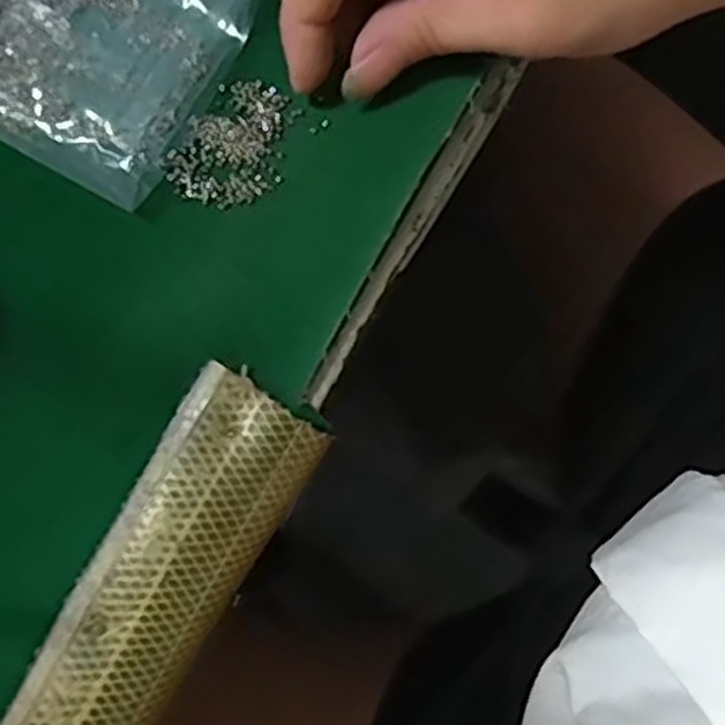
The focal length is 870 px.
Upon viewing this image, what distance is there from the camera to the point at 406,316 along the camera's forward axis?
0.951 metres

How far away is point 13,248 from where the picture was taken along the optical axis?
0.855ft

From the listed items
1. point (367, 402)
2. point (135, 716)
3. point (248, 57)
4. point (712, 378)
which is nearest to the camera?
point (135, 716)

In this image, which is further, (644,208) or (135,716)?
(644,208)

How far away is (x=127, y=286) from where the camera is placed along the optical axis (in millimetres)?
259

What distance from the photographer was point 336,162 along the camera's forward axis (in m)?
0.259

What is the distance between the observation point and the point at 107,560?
0.791ft

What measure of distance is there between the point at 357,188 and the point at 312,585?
78.3cm

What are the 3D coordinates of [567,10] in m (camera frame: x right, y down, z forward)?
(0.053, -0.090, 0.220)

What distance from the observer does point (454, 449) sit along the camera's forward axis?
38.68 inches

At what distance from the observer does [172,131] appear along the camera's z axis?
0.263 meters

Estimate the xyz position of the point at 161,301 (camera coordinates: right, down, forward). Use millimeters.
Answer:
(-60, -18, 258)

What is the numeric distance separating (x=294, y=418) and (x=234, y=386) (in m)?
0.019

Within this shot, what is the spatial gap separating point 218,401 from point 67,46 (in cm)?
12.0

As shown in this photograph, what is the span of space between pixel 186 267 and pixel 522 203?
320 mm

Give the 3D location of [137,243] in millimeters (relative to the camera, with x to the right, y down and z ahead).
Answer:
(-67, -36, 260)

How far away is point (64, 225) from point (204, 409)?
72 mm

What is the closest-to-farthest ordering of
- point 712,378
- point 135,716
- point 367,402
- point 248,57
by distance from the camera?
point 135,716 → point 248,57 → point 712,378 → point 367,402

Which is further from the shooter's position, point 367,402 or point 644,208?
point 367,402

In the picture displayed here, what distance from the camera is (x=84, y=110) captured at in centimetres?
26.3

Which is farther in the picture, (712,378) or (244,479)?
(712,378)

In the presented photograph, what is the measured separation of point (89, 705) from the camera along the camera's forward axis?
0.237 metres
